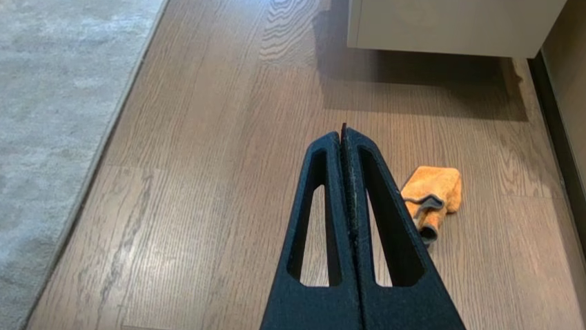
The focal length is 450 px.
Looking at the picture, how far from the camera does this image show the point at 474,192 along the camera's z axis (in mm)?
821

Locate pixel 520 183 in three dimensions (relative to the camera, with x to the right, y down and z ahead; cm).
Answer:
(43.7, 3.6, 83.4)

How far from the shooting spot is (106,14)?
1118 mm

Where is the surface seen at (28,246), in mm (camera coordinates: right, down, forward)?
(-455, 139, 757)

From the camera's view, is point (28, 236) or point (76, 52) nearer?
point (28, 236)

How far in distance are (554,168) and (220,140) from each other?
671mm

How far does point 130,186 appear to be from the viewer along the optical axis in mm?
836

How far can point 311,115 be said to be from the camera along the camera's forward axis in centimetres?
92.8

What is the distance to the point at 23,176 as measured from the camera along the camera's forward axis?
845 mm

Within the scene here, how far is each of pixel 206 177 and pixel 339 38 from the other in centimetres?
49.0

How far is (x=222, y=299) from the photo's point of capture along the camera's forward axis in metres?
0.711

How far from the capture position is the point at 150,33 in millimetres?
1077

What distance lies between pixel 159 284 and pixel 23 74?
623 millimetres

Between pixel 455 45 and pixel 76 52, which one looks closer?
pixel 455 45

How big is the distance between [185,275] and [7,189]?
392 millimetres

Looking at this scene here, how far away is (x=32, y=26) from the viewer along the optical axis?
1094mm

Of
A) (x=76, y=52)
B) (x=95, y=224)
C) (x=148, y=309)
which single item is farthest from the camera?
(x=76, y=52)

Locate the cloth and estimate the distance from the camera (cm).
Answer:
(435, 195), 76.3 cm
